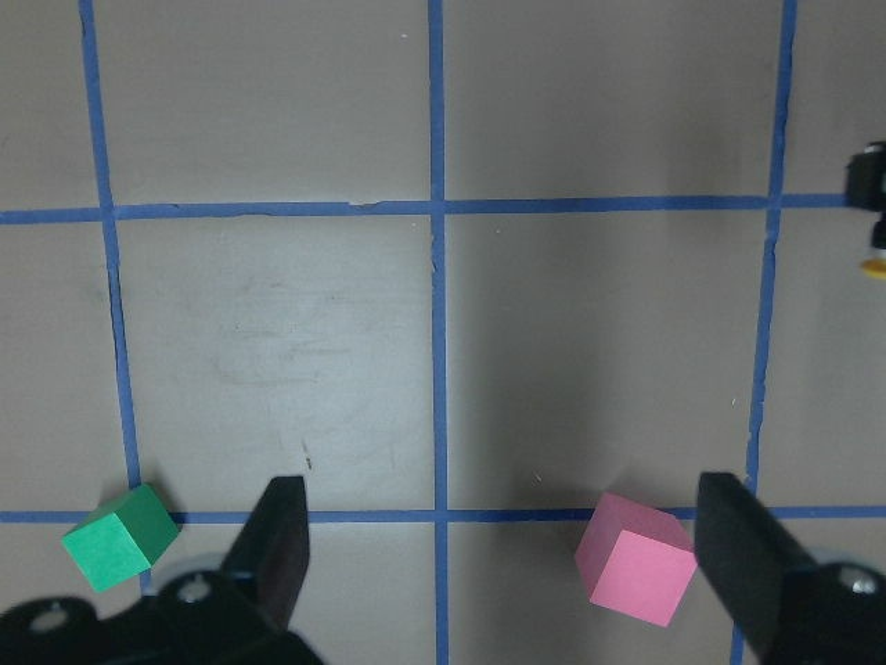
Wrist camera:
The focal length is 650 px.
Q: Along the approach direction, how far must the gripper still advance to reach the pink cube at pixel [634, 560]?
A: around 25.2cm
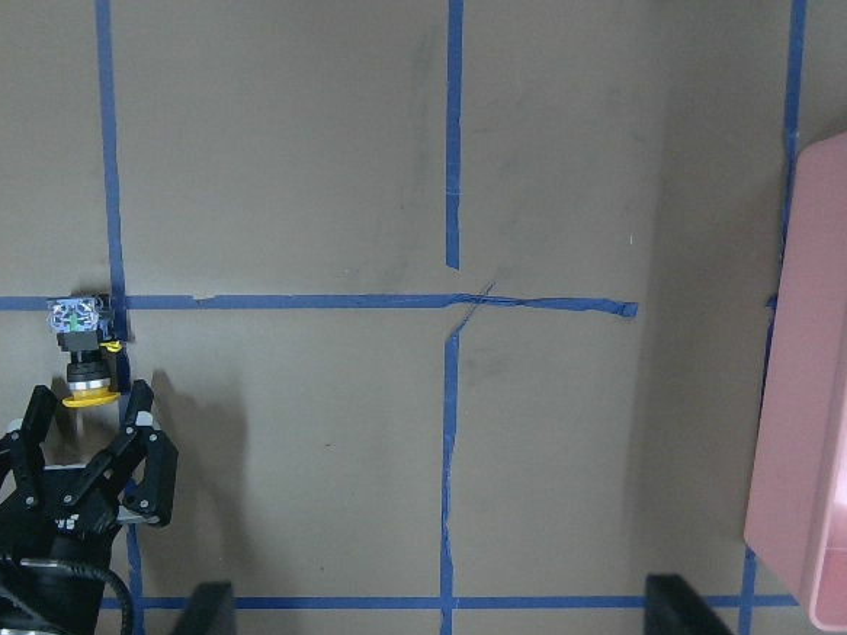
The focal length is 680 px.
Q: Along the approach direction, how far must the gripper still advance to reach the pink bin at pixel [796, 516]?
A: around 27.7cm
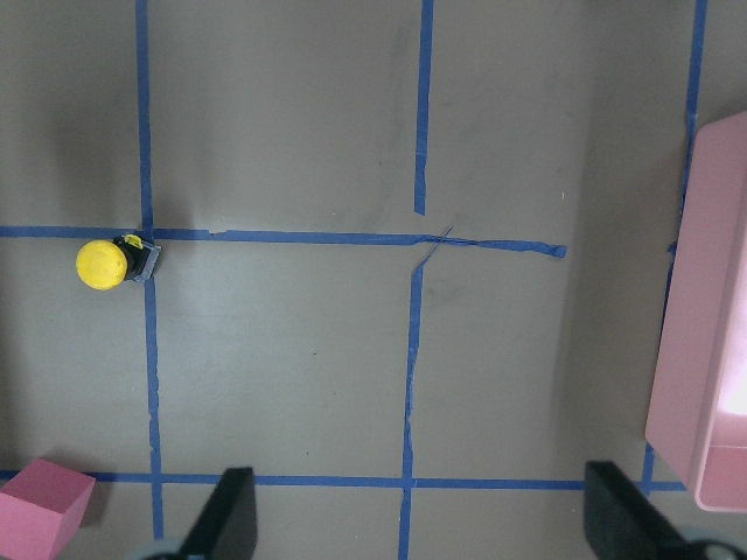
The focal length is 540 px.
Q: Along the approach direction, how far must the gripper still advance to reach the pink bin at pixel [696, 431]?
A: around 26.6cm
